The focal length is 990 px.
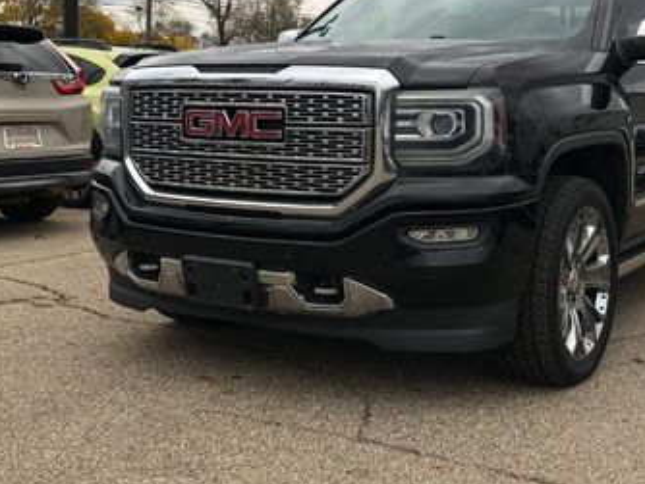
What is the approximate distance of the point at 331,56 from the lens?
11.9 ft

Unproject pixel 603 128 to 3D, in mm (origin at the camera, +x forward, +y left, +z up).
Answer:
(4005, -1163, 470)

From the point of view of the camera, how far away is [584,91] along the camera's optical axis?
3920mm

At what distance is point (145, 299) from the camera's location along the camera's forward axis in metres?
4.10

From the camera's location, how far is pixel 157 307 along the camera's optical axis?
13.5 feet

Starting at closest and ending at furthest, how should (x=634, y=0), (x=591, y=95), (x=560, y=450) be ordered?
1. (x=560, y=450)
2. (x=591, y=95)
3. (x=634, y=0)

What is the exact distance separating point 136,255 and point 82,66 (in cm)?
592

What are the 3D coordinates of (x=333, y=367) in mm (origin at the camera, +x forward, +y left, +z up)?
(4192, -47, -523)

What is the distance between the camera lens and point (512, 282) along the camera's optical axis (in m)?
3.51

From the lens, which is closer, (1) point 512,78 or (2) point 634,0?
(1) point 512,78

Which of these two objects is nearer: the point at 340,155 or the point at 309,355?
the point at 340,155

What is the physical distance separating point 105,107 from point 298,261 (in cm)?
136

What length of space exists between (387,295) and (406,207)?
1.04 feet

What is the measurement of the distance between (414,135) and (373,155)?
157mm

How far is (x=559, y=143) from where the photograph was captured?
12.0ft

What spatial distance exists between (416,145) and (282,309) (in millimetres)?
767

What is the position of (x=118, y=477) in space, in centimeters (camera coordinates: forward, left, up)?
(313, 62, -72)

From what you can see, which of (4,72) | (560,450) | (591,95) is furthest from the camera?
(4,72)

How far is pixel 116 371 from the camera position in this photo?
420cm

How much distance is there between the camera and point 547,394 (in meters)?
3.84

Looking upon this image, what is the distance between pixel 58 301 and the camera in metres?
5.44

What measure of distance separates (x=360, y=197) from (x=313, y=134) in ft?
0.96
